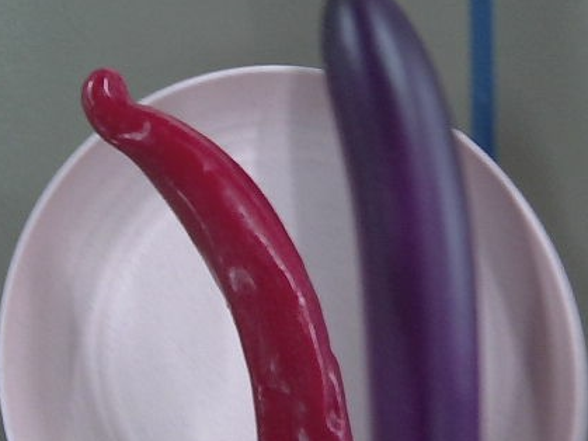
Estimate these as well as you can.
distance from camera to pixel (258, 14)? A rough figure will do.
~305 mm

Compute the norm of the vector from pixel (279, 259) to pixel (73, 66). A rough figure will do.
~216 mm

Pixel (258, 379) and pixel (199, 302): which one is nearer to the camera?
pixel (258, 379)

